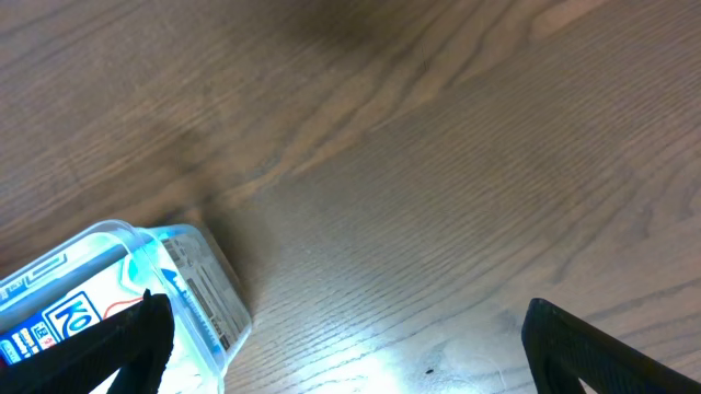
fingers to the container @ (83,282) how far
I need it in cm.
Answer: 28.2
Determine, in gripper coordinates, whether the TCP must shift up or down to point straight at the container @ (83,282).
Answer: down
